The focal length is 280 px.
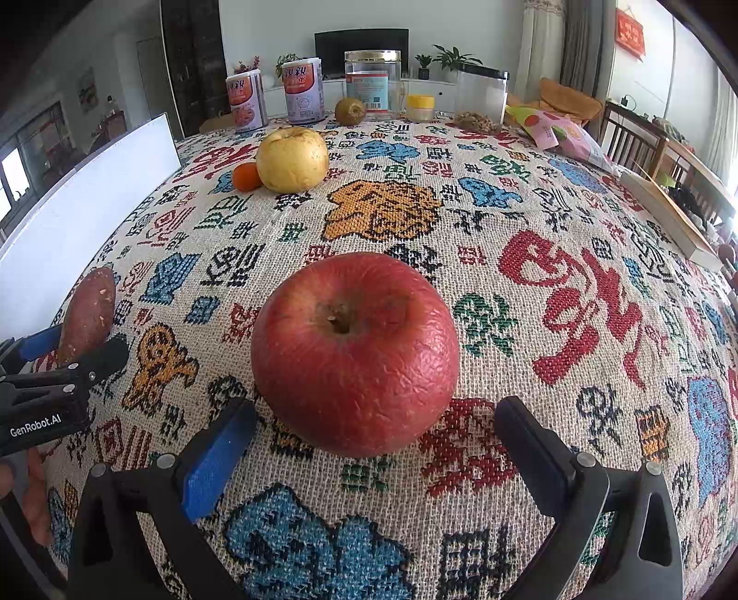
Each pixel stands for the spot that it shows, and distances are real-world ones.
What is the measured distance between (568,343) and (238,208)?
0.264 m

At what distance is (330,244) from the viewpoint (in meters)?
0.177

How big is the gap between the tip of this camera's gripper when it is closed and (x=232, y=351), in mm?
74

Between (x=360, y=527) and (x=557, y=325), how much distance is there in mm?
139

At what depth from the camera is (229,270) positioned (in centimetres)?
16.5

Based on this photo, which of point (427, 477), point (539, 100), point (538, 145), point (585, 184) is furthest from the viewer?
point (539, 100)

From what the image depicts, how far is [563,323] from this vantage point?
5.34 inches

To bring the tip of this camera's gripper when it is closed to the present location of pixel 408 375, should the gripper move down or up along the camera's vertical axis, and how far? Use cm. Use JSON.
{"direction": "up", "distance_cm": 2.2}

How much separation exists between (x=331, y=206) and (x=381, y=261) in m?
0.131

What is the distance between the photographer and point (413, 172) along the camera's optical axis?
24.3 cm

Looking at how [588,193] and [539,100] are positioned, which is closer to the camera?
[588,193]

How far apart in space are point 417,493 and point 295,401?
0.059 meters

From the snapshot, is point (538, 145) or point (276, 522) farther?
point (538, 145)

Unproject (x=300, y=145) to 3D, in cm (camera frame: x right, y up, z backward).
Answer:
(-5.7, 13.4, -18.7)

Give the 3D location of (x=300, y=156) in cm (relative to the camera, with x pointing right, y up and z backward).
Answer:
(-5.6, 12.5, -19.1)

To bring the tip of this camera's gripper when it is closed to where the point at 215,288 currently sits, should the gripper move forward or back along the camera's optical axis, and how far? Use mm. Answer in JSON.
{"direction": "forward", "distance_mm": 27}

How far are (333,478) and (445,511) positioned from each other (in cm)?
4.4

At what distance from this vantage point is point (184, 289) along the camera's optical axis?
15.8 cm

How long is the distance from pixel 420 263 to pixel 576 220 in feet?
0.502

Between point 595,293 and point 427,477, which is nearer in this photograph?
point 427,477

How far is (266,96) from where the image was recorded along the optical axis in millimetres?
2027

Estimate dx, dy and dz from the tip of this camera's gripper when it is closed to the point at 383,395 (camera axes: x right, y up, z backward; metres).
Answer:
(0.002, 0.017, 0.059)

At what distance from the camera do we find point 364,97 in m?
0.343

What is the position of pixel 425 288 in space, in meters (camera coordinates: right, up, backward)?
(0.017, 0.009, -0.088)

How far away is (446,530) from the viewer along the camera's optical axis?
0.080m

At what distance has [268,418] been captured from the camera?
0.357ft

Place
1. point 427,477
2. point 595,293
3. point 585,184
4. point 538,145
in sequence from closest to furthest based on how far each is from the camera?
point 427,477 < point 595,293 < point 585,184 < point 538,145
